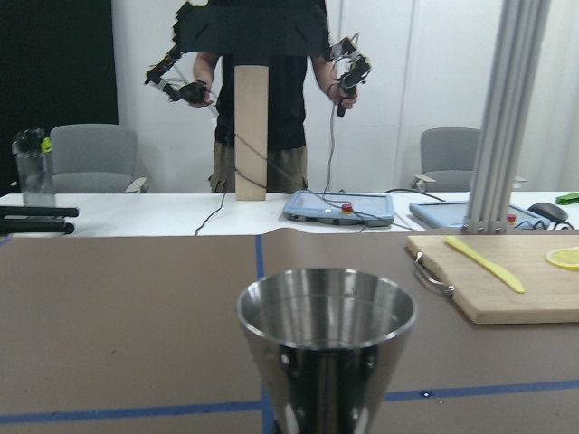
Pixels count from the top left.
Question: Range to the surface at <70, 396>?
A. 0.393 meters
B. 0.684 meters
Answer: A

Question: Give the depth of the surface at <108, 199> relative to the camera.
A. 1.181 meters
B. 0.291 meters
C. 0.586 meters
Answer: A

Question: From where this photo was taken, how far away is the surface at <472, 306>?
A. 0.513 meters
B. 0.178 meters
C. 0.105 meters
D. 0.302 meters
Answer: A

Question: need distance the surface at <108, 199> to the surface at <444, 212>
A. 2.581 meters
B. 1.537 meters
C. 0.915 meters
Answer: C

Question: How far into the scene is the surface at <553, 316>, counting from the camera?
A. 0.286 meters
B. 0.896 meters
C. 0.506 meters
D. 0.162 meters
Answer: C

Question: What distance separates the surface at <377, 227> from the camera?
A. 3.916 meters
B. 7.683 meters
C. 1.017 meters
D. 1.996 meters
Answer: C

